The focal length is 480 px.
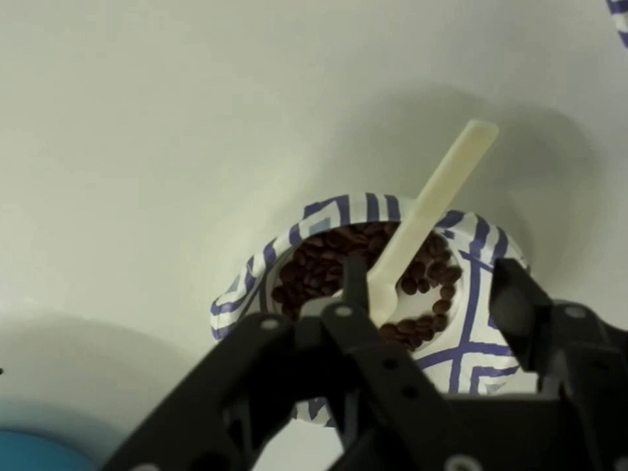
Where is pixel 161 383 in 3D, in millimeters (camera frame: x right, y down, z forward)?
(-92, 90, 297)

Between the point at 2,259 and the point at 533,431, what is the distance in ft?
0.821

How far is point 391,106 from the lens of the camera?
196 mm

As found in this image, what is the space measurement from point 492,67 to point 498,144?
0.034 meters

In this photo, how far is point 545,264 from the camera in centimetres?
23.9

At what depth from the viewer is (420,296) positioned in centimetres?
24.9

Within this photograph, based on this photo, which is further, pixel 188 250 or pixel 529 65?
pixel 188 250

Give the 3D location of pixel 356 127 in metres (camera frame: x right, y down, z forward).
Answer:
(0.018, -0.045, 0.201)

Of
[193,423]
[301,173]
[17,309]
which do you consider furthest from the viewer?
[17,309]

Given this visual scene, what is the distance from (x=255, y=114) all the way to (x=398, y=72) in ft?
0.197

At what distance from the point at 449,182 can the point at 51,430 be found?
11.97 inches

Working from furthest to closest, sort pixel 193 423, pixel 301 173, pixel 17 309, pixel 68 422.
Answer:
pixel 68 422, pixel 17 309, pixel 301 173, pixel 193 423

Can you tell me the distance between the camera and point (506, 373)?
228mm

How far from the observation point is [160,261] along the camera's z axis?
0.799ft

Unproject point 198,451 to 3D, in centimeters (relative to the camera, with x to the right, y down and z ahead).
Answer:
(-1.9, 3.6, 8.2)

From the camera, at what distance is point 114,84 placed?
0.194 meters

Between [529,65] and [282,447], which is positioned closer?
[529,65]

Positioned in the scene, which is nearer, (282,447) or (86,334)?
(86,334)

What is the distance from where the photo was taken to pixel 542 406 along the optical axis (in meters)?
0.092

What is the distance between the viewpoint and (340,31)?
7.09 inches

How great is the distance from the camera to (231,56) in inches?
7.34

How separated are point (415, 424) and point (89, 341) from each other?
24.6 cm

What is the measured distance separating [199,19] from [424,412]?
15.9 cm
